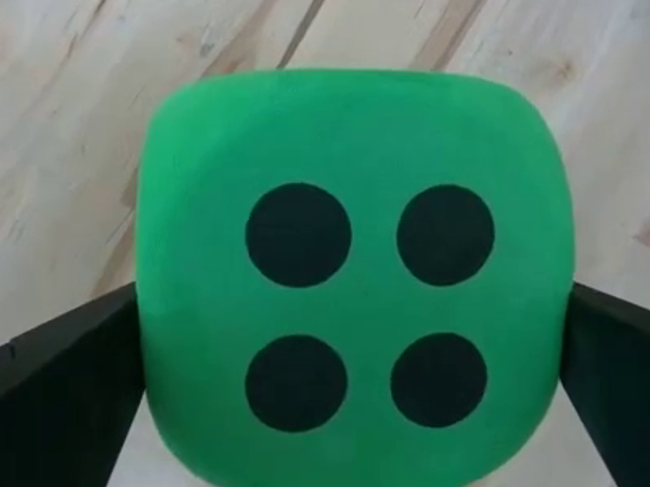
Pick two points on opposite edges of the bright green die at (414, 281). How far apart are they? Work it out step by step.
Physical size ≈ 7.3 cm
Endpoints: (138, 281), (571, 281)
Apparent size = 571 − 138 = 433 px
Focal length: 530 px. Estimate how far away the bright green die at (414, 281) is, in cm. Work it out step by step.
Depth = focal length × physical size / apparent size = 530 × 7.3 / 433 = 8.9 cm
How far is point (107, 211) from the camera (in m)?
0.16
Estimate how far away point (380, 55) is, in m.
0.16
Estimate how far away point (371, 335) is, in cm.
8.5
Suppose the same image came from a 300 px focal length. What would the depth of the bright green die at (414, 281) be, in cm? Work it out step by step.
Depth = focal length × physical size / apparent size = 300 × 7.3 / 433 = 5.1 cm
